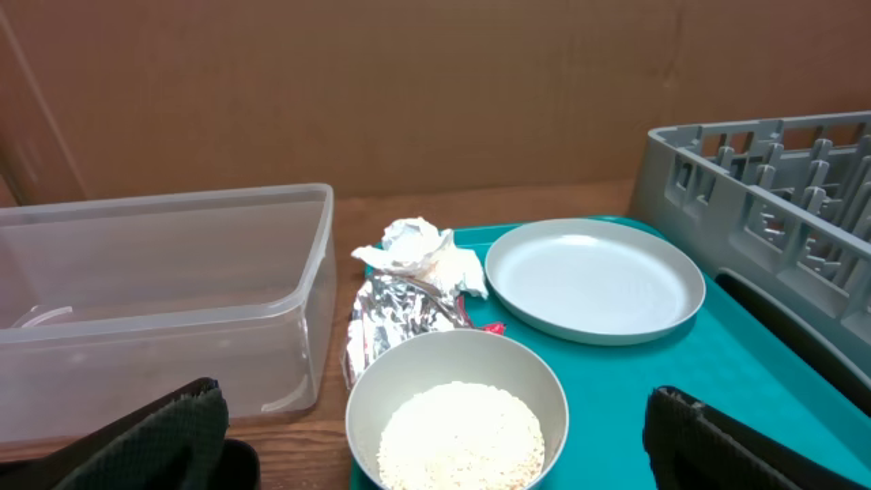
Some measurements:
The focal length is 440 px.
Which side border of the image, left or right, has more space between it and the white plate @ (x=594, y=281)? left
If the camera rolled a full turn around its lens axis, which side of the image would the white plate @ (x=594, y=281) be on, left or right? right
